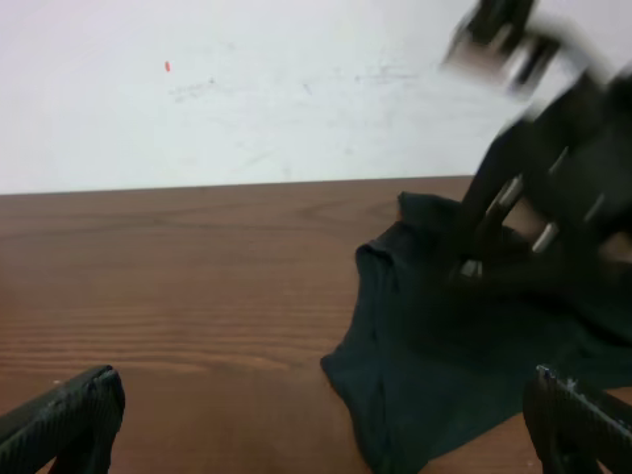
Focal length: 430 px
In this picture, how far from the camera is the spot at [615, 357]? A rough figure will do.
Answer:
30 centimetres
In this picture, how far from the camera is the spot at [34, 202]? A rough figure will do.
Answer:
61 centimetres
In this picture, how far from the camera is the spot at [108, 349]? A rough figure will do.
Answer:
35 centimetres
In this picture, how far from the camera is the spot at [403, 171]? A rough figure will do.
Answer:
62 centimetres
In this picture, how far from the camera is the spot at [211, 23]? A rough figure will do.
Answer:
52 centimetres
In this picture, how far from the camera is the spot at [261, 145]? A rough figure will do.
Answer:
60 centimetres
